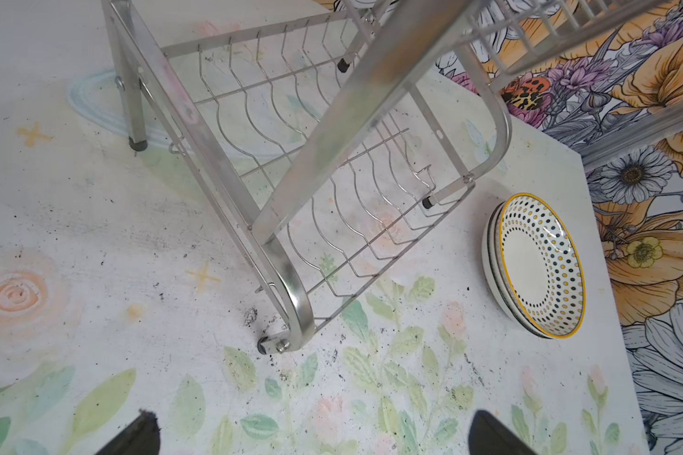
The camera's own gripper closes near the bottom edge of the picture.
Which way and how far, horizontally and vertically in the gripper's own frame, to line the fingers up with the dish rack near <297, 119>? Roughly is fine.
It's 0.03 m to the left and 0.05 m up in the gripper's frame.
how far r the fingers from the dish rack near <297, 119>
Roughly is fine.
About 0.38 m straight-line.
